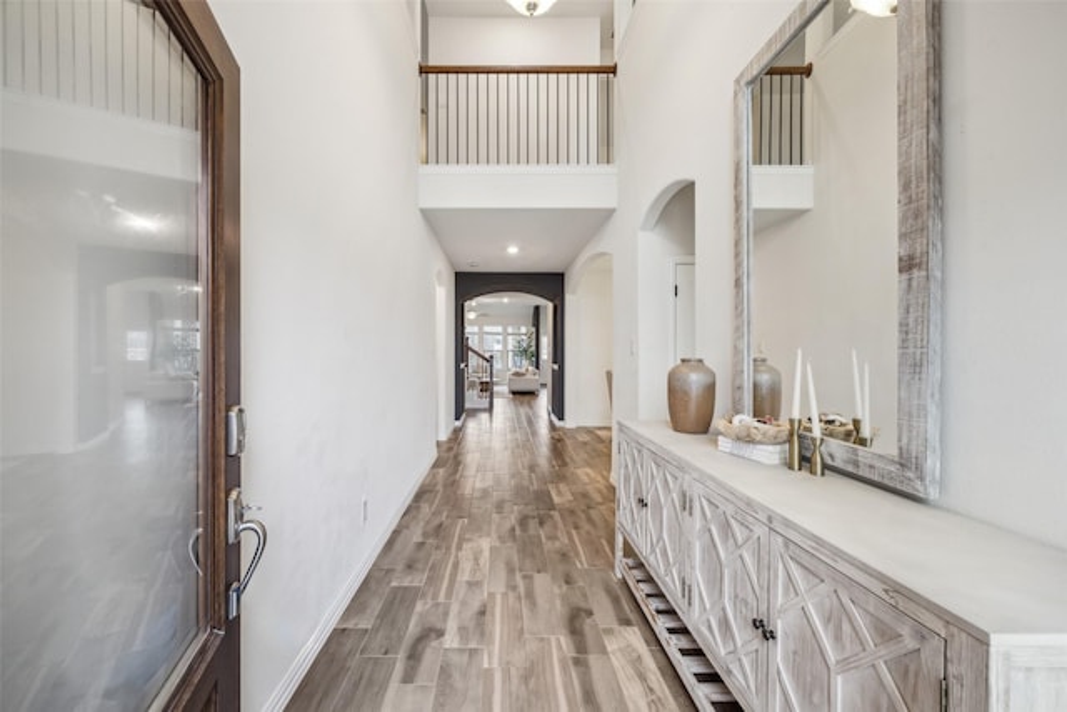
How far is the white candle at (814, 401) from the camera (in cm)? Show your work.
Edges: (807, 362), (818, 439)
Physical size ~ 25.1 cm
Size in the image = sqrt((818 - 807)**2 + (439 - 362)**2) = 78 px
Focal length ~ 450 px
Distance from the camera = focal length * physical size / size in the image = 450 * 25.1 / 78 = 144.8 cm
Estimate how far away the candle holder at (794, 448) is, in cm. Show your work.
Edges: (795, 417), (794, 471)
Physical size ~ 17.8 cm
Size in the image = sqrt((795 - 794)**2 + (471 - 417)**2) = 54 px
Distance from the camera = focal length * physical size / size in the image = 450 * 17.8 / 54 = 148.3 cm
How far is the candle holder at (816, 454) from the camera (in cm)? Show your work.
Edges: (815, 437), (817, 476)
Physical size ~ 12.3 cm
Size in the image = sqrt((817 - 815)**2 + (476 - 437)**2) = 39 px
Distance from the camera = focal length * physical size / size in the image = 450 * 12.3 / 39 = 141.9 cm
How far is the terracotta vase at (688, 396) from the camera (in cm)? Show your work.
Edges: (691, 358), (691, 434)
Physical size ~ 35.9 cm
Size in the image = 434 - 358 = 76 px
Distance from the camera = focal length * physical size / size in the image = 450 * 35.9 / 76 = 212.6 cm
